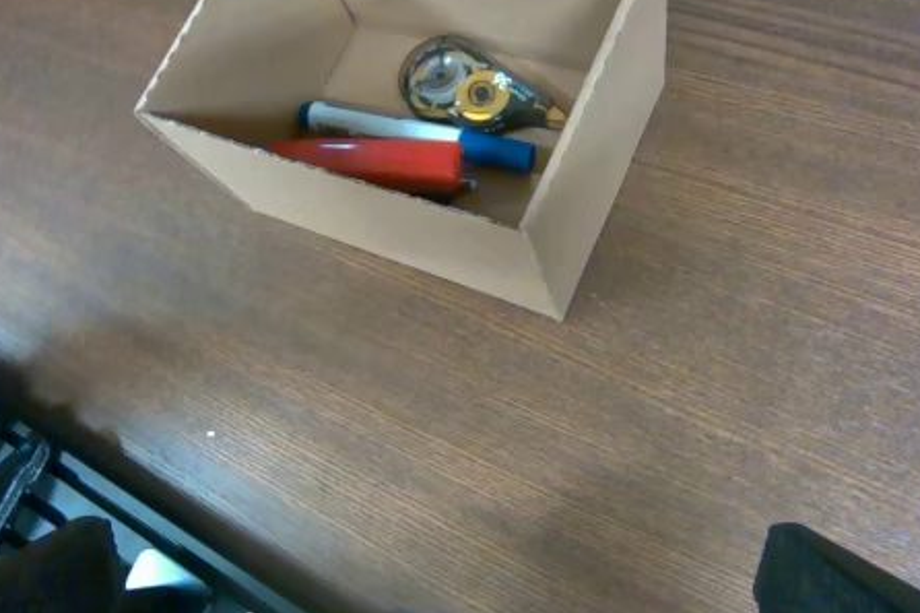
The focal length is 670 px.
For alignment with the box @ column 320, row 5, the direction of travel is left.
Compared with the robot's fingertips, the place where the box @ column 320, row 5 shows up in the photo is higher.
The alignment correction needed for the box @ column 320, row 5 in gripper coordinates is 0.07 m to the left and 0.07 m up.
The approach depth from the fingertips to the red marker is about 0.25 m.
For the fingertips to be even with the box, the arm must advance 0.33 m.
